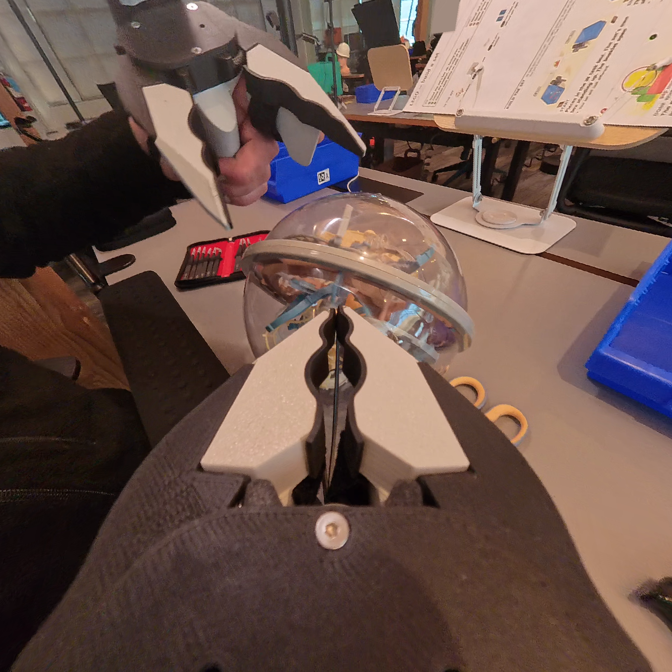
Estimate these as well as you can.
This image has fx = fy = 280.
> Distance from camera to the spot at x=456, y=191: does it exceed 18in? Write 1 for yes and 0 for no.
1
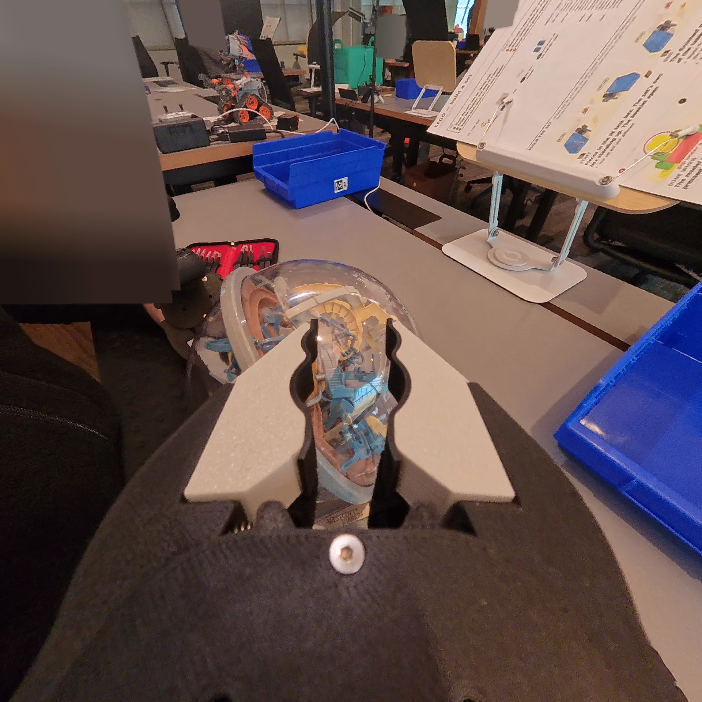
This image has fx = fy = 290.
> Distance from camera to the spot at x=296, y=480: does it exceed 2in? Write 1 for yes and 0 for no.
1
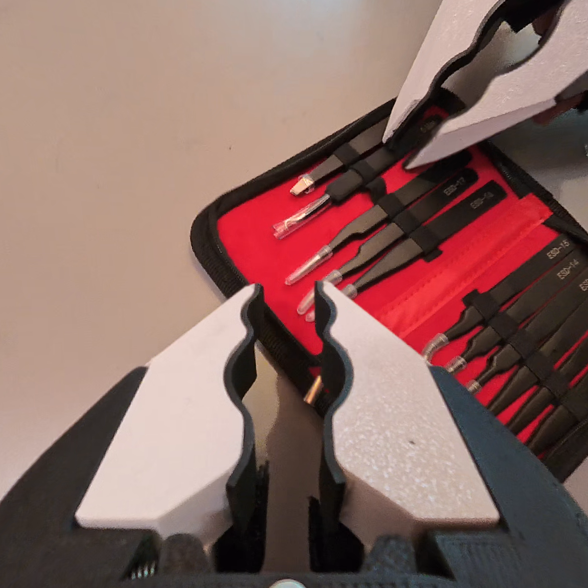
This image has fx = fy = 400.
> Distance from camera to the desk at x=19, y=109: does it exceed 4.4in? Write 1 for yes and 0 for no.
1
